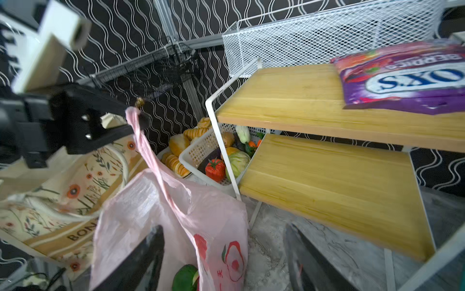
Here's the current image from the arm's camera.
[INFO] the green fruit @ x=180, y=280 depth estimate: 32.0 cm
[INFO] sideways offset of the green fruit @ x=180, y=280 from fingertips: Left: 8.4 cm
